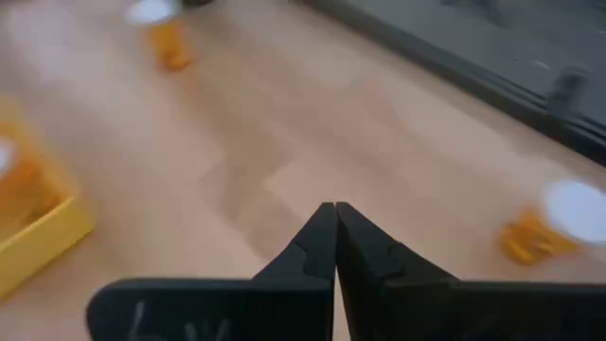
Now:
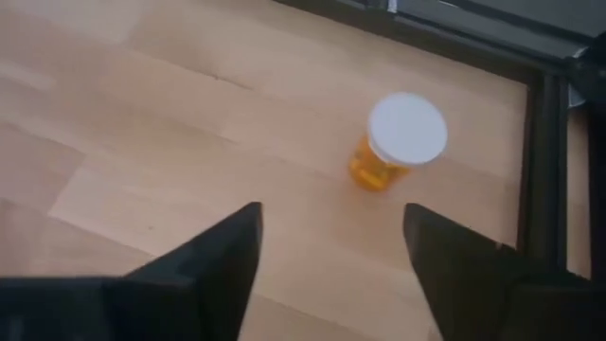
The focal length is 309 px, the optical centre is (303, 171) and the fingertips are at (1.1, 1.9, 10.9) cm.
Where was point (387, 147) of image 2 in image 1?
[568, 224]
